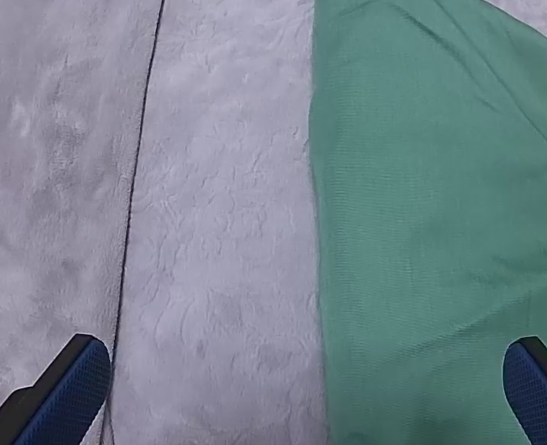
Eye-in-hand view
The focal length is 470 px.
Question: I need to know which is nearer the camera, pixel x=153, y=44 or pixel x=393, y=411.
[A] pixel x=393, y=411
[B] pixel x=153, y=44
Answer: [A]

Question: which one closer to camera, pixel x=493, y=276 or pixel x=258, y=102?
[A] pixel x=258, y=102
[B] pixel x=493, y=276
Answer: [B]

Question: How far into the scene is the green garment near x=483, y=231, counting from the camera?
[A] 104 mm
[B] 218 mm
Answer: [B]

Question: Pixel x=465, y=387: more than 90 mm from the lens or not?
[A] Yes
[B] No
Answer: [A]

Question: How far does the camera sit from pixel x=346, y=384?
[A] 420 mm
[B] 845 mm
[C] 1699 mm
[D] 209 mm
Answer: [D]

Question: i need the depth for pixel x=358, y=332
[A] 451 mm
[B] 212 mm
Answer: [B]

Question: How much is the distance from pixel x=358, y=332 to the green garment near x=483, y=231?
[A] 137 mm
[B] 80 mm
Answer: [B]

